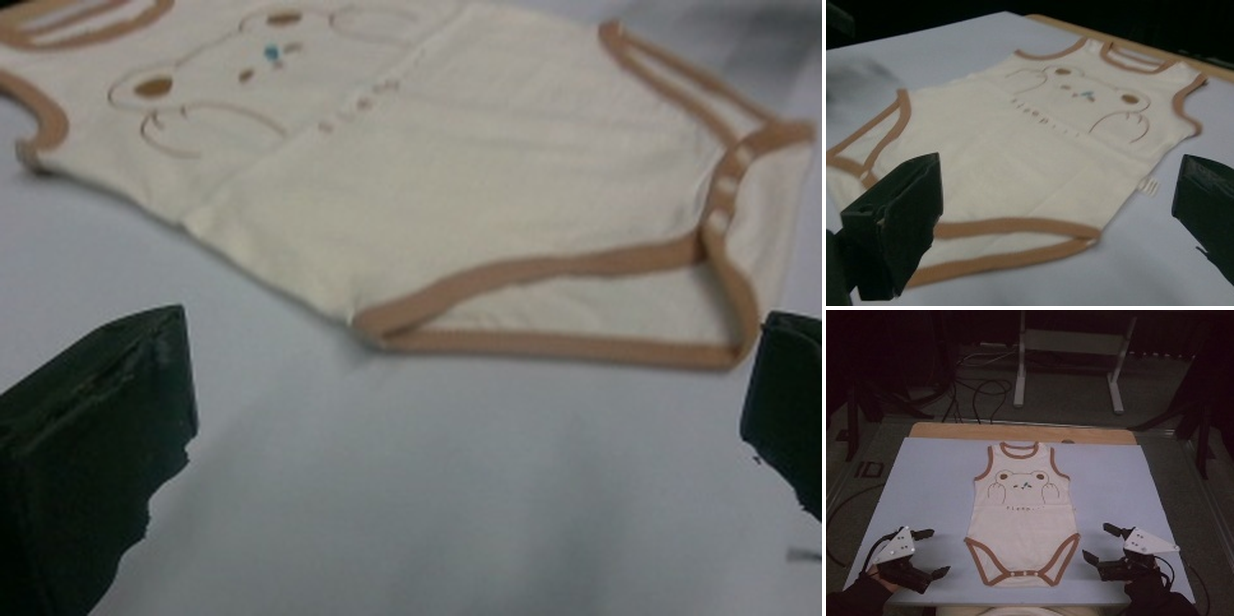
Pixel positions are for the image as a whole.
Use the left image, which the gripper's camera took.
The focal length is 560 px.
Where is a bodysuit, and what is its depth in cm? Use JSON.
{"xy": [450, 180], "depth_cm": 24.6}
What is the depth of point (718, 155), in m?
0.260
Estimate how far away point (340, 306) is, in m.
0.197
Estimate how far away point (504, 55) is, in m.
0.331
